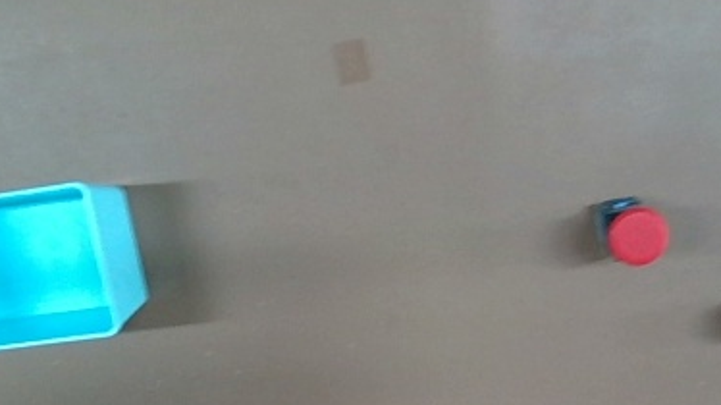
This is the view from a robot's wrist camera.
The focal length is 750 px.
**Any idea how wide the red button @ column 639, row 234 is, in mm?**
Edge to edge, the red button @ column 639, row 234 spans 38 millimetres.

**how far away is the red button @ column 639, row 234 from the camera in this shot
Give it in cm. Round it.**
Relative to the camera, the red button @ column 639, row 234 sits at a depth of 48 centimetres.

